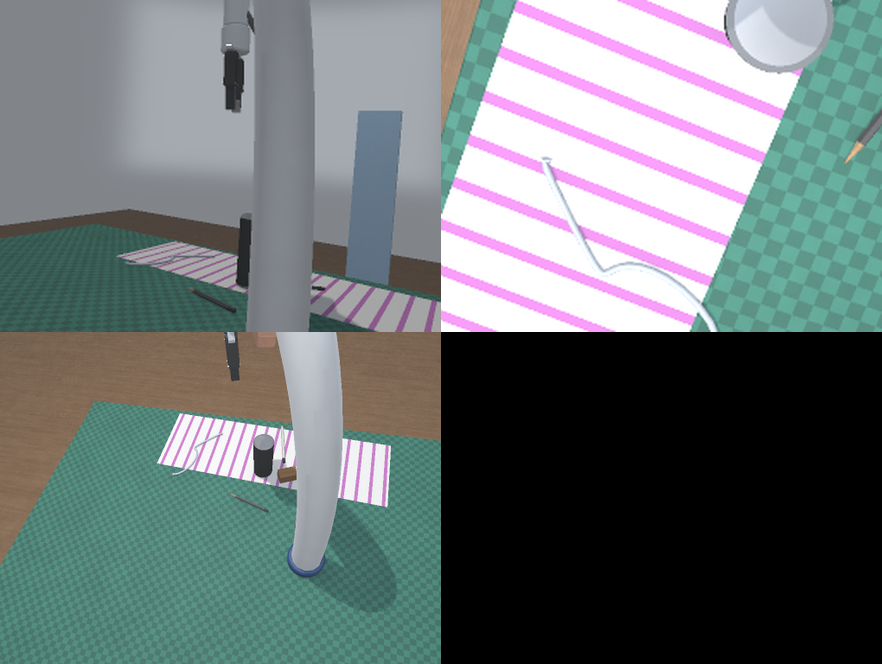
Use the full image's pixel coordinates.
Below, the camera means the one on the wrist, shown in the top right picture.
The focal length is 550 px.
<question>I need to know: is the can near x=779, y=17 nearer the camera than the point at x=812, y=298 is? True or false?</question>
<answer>True</answer>
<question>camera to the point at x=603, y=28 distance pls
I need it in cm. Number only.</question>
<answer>39.9</answer>
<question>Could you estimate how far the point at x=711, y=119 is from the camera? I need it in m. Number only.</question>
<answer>0.407</answer>
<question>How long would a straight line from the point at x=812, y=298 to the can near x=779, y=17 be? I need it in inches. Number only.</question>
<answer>10.1</answer>
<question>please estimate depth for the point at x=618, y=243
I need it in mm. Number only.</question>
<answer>439</answer>
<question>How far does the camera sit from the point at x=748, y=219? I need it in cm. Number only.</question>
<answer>42.4</answer>
